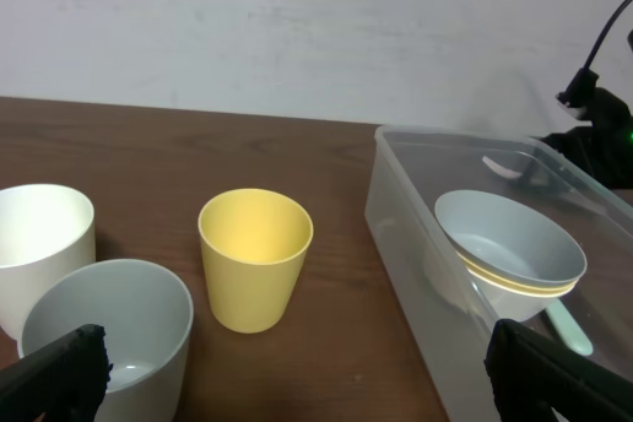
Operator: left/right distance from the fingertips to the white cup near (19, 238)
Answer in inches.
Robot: 7.2 in to the left, approximately.
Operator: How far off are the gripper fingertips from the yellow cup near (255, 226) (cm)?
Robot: 20.8 cm.
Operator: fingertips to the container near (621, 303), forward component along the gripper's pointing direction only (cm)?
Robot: 17.3 cm more.
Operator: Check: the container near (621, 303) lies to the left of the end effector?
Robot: No
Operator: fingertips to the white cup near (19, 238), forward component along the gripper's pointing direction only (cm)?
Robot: That'd be 15.7 cm.
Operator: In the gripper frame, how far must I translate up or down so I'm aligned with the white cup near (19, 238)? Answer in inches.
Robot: The up/down move of the end effector in its own frame that lines it up with the white cup near (19, 238) is 2.6 in down.
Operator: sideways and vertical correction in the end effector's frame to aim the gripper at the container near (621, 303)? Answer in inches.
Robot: In the gripper's own frame, pointing the fingers straight at the container near (621, 303) calls for a shift of 10.3 in to the right and 5.3 in down.
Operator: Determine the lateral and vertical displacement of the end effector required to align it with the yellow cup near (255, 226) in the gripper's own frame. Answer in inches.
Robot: Shift 1.0 in to the left and 3.0 in down.
